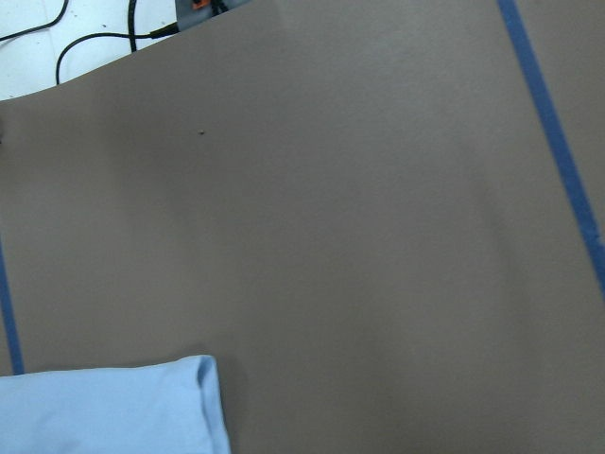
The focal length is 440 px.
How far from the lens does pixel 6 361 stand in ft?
1.077

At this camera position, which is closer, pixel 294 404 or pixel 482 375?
pixel 482 375

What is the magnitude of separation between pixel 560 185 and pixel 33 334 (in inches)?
14.81

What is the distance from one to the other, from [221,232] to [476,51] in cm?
20.5

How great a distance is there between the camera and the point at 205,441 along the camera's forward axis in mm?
288

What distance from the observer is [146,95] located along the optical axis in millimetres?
325

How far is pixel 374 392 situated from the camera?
0.273 metres

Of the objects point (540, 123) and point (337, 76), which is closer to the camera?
point (540, 123)

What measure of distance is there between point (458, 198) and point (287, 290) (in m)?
0.125

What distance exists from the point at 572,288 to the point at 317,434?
0.178 m

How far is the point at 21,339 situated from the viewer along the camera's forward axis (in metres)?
0.327

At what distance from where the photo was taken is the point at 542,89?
269mm

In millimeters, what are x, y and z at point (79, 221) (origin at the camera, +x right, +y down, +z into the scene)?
(-167, -3, 327)

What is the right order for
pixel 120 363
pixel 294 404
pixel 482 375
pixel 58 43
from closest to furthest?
pixel 482 375, pixel 294 404, pixel 120 363, pixel 58 43

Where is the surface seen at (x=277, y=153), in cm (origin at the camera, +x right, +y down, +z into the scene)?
(-1.8, -5.0, 30.1)

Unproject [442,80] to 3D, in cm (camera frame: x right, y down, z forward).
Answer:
(9.0, -9.3, 28.2)

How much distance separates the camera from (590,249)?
0.837 ft

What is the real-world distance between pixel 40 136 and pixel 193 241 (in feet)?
0.507

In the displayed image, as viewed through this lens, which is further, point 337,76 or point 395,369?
point 337,76

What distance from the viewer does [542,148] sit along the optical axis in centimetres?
26.6

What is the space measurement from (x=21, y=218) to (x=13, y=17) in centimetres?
29.0

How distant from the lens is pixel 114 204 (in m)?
0.322

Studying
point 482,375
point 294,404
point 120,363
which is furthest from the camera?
point 120,363
